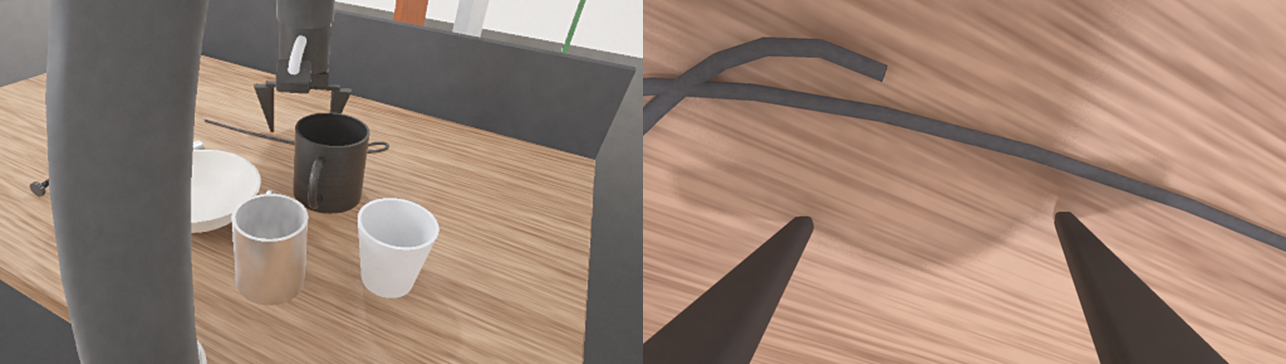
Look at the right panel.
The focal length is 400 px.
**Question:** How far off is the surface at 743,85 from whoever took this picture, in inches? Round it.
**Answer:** That's 5 in.

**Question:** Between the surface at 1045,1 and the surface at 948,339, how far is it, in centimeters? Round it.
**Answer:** Just about 14 cm.

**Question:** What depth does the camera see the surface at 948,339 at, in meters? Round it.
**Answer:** 0.18 m from the camera.

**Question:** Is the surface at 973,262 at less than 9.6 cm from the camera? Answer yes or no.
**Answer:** no

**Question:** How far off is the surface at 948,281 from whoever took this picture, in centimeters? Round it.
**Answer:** Close to 16 cm.

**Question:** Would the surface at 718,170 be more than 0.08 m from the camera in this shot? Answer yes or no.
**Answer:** yes

